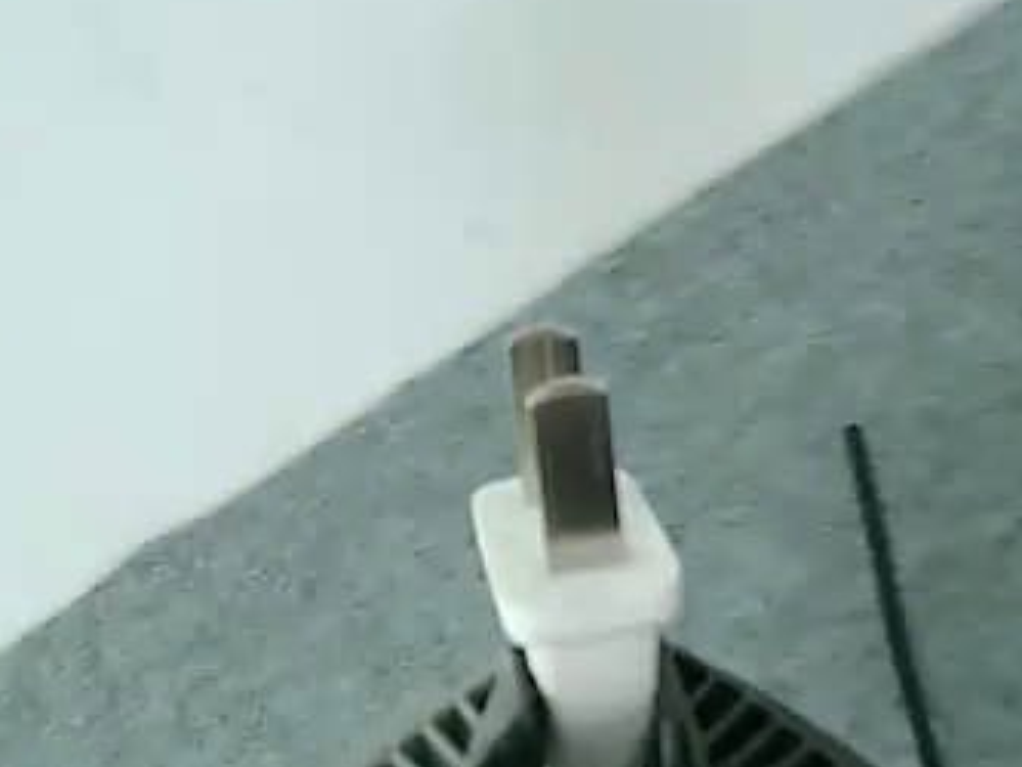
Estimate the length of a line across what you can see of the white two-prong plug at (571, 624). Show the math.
Real size: about 1.4 cm
Edges: (510, 642), (679, 595)
Apparent size = sqrt((679 - 510)^2 + (642 - 595)^2) = 175 px
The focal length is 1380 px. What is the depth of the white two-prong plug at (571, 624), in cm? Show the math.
Distance = focal length * real size / apparent size = 1380 * 1.4 / 175 = 11.0 cm
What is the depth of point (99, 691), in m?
0.472
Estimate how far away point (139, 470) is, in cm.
46.3
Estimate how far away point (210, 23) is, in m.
0.359
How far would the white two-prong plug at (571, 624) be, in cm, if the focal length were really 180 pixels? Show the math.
Distance = focal length * real size / apparent size = 180 * 1.4 / 175 = 1.4 cm
